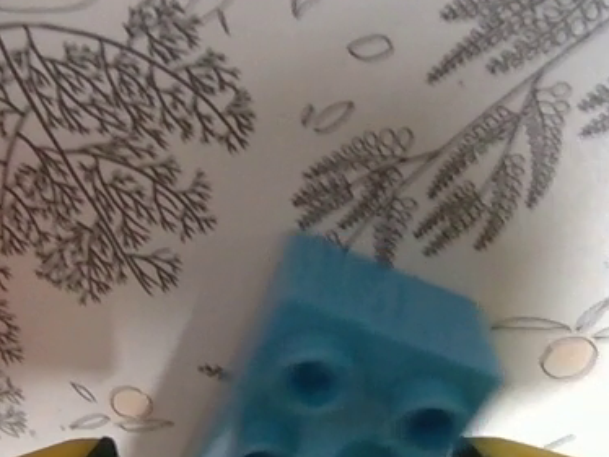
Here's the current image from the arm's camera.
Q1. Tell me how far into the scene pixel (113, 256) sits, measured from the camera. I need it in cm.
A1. Roughly 9.8 centimetres

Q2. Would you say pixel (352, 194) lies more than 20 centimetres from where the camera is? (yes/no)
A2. No

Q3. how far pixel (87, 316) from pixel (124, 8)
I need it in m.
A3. Roughly 0.049 metres

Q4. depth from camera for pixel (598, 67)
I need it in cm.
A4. Roughly 8.3 centimetres

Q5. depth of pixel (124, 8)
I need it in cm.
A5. Roughly 8.2 centimetres

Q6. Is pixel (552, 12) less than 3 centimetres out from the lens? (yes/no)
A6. No

